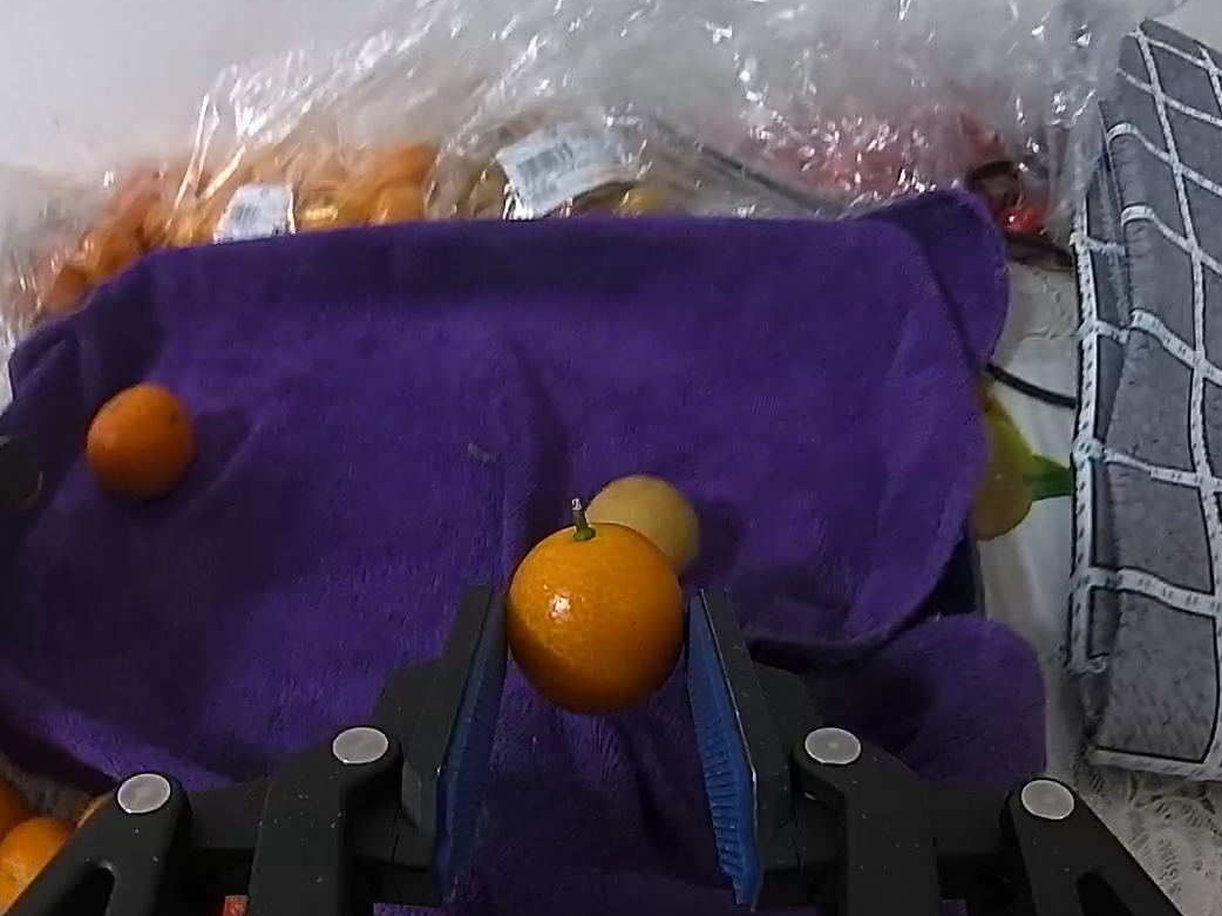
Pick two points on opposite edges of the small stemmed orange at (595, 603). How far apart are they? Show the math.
True span ≈ 3.2 cm
Endpoints: (595, 524), (595, 714)
Span in the image = 714 − 524 = 190 px
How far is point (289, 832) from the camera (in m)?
0.062
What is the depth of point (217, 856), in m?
0.063
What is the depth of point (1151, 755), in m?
0.105
